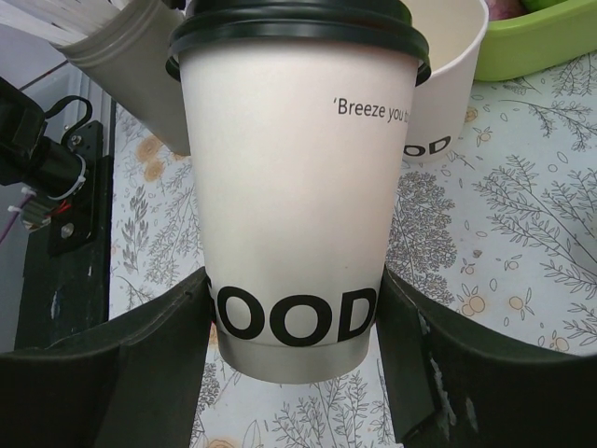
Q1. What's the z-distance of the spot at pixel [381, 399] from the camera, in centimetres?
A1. Depth: 25.0cm.

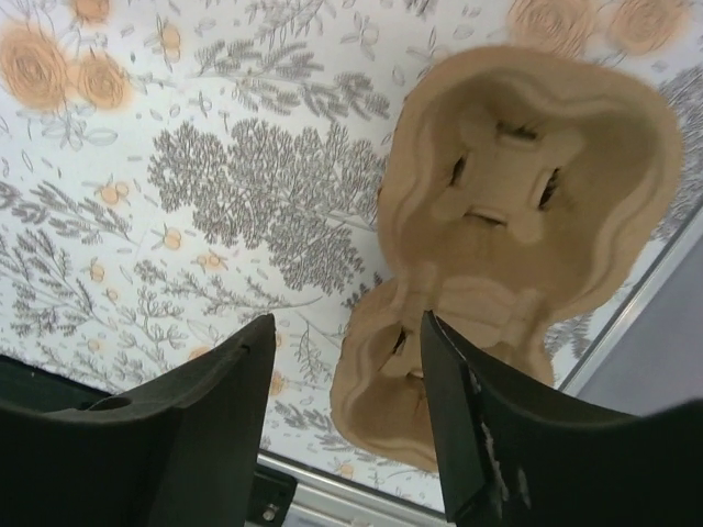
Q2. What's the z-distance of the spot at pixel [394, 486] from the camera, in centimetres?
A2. Depth: 35.4cm.

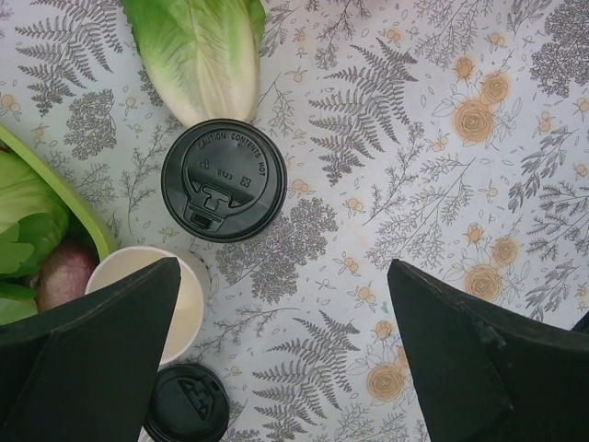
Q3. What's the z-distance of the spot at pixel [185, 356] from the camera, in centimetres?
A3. Depth: 37.1cm.

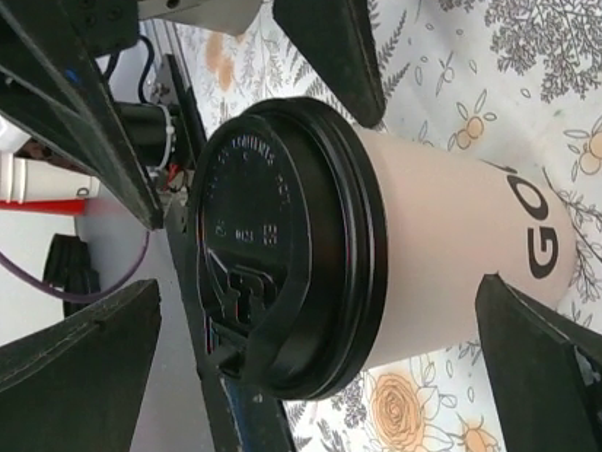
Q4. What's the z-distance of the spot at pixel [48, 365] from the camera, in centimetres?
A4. Depth: 9.2cm.

